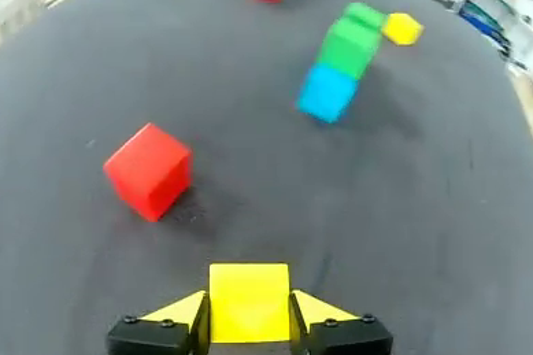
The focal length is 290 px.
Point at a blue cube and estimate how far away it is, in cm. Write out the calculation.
Location: (328, 89)
Edges: (304, 83), (349, 104)
Apparent span = √((349 − 304)² + (104 − 83)²) = 50 px
Physical span ≈ 3.3 cm
Distance from the camera = focal length × physical span / apparent span = 290 × 3.3 / 50 = 19.1 cm
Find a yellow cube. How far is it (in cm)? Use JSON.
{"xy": [402, 29], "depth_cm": 28.2}
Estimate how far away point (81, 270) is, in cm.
12.5
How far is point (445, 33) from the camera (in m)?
0.375
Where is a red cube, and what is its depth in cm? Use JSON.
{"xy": [148, 172], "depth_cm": 12.5}
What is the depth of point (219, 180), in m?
0.164
